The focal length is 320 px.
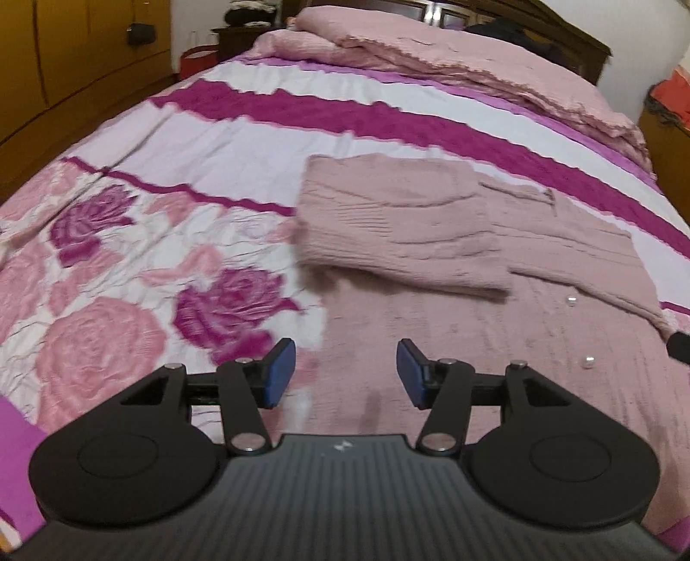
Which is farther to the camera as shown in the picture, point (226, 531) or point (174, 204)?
point (174, 204)

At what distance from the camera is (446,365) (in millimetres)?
103

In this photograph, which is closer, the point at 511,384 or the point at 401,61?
the point at 511,384

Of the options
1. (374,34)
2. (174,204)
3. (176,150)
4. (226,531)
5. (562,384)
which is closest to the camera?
(226,531)

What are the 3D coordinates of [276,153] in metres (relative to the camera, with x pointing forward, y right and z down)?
(0.405, -0.092, -0.157)

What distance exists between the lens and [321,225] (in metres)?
0.27

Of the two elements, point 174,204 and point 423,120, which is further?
point 423,120

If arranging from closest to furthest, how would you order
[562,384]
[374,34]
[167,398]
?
[167,398] → [562,384] → [374,34]

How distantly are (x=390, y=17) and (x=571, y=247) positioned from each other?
51.85 inches

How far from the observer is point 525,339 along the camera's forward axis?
0.24 metres

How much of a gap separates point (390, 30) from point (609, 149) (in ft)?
3.23

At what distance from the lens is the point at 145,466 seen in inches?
1.76

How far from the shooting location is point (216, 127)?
1.467ft

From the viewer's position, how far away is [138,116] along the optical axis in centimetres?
44.4

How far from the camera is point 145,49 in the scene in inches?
60.49

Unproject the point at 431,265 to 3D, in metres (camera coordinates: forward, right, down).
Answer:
(0.274, 0.075, -0.005)

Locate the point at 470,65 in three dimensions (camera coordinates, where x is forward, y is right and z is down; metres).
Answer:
(0.848, 0.412, -0.675)

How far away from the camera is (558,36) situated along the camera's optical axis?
1.26m

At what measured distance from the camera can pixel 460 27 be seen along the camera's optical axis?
1406mm

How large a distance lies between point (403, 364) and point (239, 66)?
97.5 centimetres

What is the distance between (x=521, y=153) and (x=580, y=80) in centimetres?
119.7

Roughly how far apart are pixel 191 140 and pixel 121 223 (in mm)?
199

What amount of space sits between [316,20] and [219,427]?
1.40 metres
